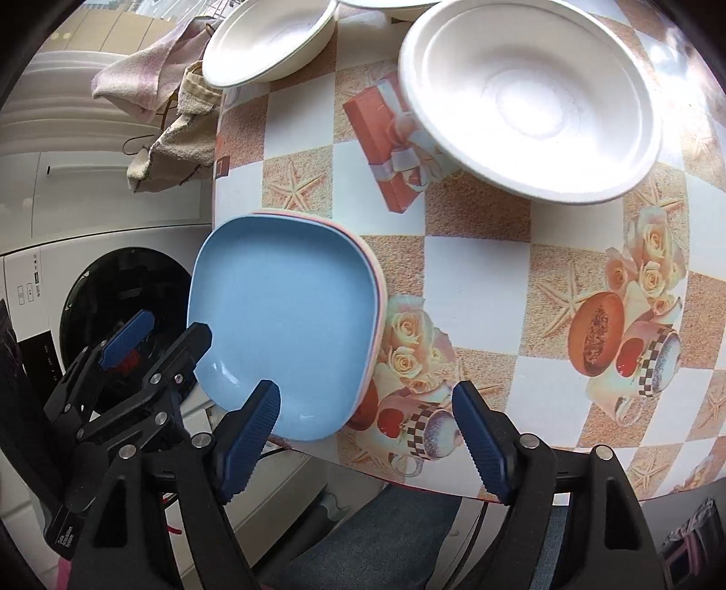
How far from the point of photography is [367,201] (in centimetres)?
20.6

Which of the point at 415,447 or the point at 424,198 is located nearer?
the point at 424,198

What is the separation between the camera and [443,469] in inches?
9.04

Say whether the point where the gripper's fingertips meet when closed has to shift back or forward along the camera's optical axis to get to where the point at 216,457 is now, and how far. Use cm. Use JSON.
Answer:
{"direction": "back", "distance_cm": 6.4}

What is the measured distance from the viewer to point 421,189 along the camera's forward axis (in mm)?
189

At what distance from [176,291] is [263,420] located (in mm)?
745

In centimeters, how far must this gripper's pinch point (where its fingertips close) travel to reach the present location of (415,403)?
11.4

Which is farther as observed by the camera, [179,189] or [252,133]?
[179,189]

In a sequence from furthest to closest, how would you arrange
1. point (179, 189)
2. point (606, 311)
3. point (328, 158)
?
point (179, 189)
point (328, 158)
point (606, 311)

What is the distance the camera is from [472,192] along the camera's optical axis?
175 millimetres

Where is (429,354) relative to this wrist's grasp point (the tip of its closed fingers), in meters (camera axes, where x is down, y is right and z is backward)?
(-0.002, 0.049, -0.085)

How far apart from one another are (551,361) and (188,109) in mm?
517

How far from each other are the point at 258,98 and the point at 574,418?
0.422m

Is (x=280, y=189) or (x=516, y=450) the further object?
(x=280, y=189)

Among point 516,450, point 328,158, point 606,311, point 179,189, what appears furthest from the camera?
point 179,189

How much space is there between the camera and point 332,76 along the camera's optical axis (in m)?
0.187

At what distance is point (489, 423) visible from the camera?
0.259 feet

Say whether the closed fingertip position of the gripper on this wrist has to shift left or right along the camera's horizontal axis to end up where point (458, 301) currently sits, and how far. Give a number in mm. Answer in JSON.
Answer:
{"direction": "right", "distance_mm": 66}

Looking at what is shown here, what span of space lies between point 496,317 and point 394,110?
178 mm

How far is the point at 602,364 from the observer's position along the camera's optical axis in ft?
0.514

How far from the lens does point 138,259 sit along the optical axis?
529 mm

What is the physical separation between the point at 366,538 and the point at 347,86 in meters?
0.499

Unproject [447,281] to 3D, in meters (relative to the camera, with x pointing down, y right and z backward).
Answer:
(-0.021, 0.059, -0.197)

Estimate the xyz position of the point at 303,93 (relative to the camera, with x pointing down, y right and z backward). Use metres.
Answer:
(-0.202, -0.058, -0.199)

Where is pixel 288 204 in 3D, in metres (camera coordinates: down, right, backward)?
(-0.093, -0.068, -0.230)

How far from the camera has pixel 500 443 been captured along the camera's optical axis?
0.069 meters

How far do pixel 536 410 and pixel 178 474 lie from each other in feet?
0.760
